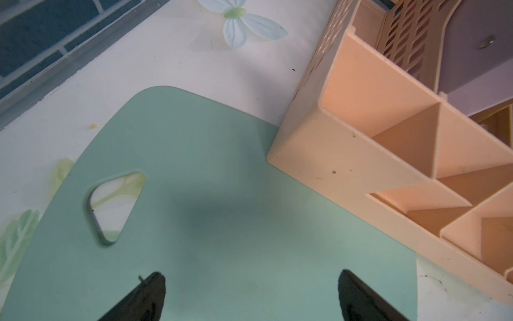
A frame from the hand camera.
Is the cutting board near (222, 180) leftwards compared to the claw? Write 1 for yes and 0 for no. 1
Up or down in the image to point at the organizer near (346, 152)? up
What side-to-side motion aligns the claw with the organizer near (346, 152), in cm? right 5.9 centimetres
